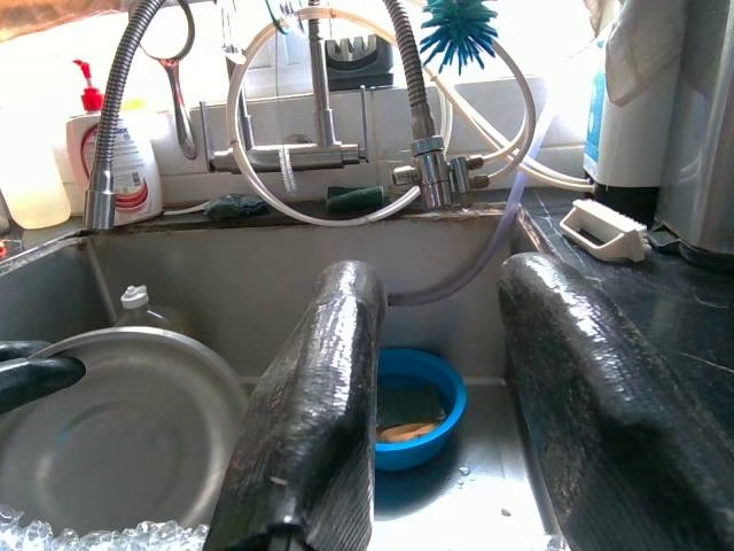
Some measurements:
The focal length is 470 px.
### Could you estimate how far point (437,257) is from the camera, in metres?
0.516

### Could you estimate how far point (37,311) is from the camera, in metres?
0.490

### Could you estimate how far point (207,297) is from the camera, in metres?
0.572

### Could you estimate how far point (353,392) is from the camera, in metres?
0.060

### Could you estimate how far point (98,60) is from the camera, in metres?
0.574

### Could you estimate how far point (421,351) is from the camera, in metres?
0.535

